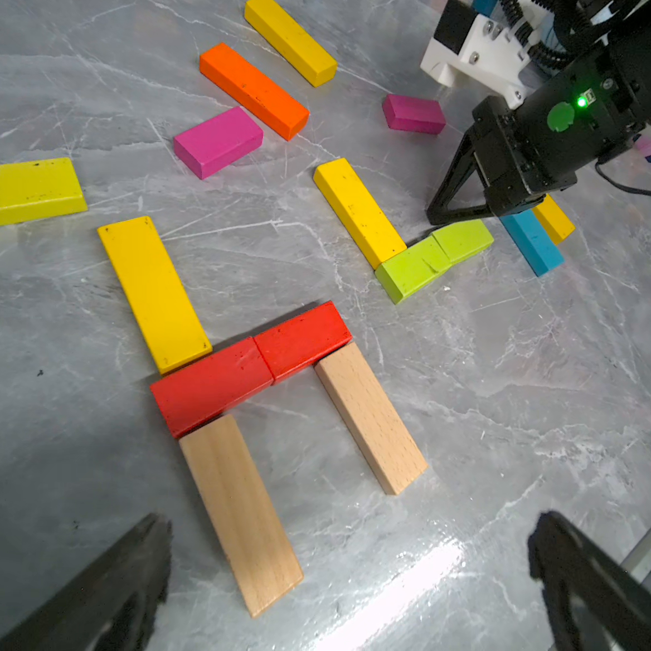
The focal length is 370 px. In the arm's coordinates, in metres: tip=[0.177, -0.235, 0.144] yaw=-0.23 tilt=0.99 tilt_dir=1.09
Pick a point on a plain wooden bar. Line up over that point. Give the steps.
Plain wooden bar: at (239, 513)
Where the gripper would land: (278, 526)
Gap right in the picture ≈ -0.021 m
Gap up in the picture ≈ 0.006 m
Picture right, in the arm's axes = (cos(yaw), sin(yaw)) = (cos(-0.23), sin(-0.23)) = (0.974, -0.228)
Picture up, in the arm's axes = (-sin(yaw), cos(yaw)) = (0.228, 0.974)
Move = gap right × picture right + gap up × picture up = -0.021 × (0.974, -0.228) + 0.006 × (0.228, 0.974) = (-0.019, 0.011) m
Goal = tip + move = (0.177, -0.235) + (-0.019, 0.011) = (0.158, -0.224) m
Length of the move = √((-0.019)² + 0.011²) = 0.022 m
Lined up before the move (within 0.02 m)? 0.022 ≥ 0.02, so no
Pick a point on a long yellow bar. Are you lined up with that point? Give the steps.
Long yellow bar: at (356, 212)
Where the gripper would land: (278, 526)
Gap right in the picture ≈ 0.040 m
Gap up in the picture ≈ 0.207 m
Picture right, in the arm's axes = (cos(yaw), sin(yaw)) = (cos(-0.23), sin(-0.23)) = (0.974, -0.228)
Picture up, in the arm's axes = (-sin(yaw), cos(yaw)) = (0.228, 0.974)
Move = gap right × picture right + gap up × picture up = 0.040 × (0.974, -0.228) + 0.207 × (0.228, 0.974) = (0.086, 0.192) m
Goal = tip + move = (0.177, -0.235) + (0.086, 0.192) = (0.263, -0.043) m
Length of the move = √(0.086² + 0.192²) = 0.210 m
Lined up (within 0.02 m)? 0.210 ≥ 0.02, so no
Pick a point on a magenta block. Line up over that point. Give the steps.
Magenta block: at (215, 141)
Where the gripper would land: (278, 526)
Gap right in the picture ≈ -0.069 m
Gap up in the picture ≈ 0.233 m
Picture right, in the arm's axes = (cos(yaw), sin(yaw)) = (cos(-0.23), sin(-0.23)) = (0.974, -0.228)
Picture up, in the arm's axes = (-sin(yaw), cos(yaw)) = (0.228, 0.974)
Move = gap right × picture right + gap up × picture up = -0.069 × (0.974, -0.228) + 0.233 × (0.228, 0.974) = (-0.014, 0.243) m
Goal = tip + move = (0.177, -0.235) + (-0.014, 0.243) = (0.163, 0.008) m
Length of the move = √((-0.014)² + 0.243²) = 0.243 m
Lined up before the move (within 0.02 m)? 0.243 ≥ 0.02, so no
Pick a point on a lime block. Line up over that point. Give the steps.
Lime block: at (464, 237)
Where the gripper would land: (278, 526)
Gap right in the picture ≈ 0.138 m
Gap up in the picture ≈ 0.208 m
Picture right, in the arm's axes = (cos(yaw), sin(yaw)) = (cos(-0.23), sin(-0.23)) = (0.974, -0.228)
Picture up, in the arm's axes = (-sin(yaw), cos(yaw)) = (0.228, 0.974)
Move = gap right × picture right + gap up × picture up = 0.138 × (0.974, -0.228) + 0.208 × (0.228, 0.974) = (0.182, 0.171) m
Goal = tip + move = (0.177, -0.235) + (0.182, 0.171) = (0.359, -0.064) m
Length of the move = √(0.182² + 0.171²) = 0.250 m
Lined up before the move (within 0.02 m)? 0.250 ≥ 0.02, so no
